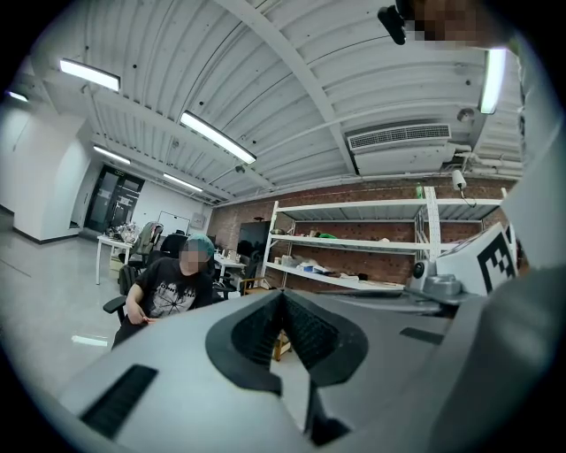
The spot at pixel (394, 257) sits 4.6 feet from the camera.
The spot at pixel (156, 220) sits 11.9 feet from the camera.
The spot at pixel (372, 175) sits 5.7 feet from the camera.
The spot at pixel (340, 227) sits 6.5 feet from the camera.
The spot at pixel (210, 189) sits 13.1 feet from the camera.
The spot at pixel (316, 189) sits 8.1 feet from the camera.
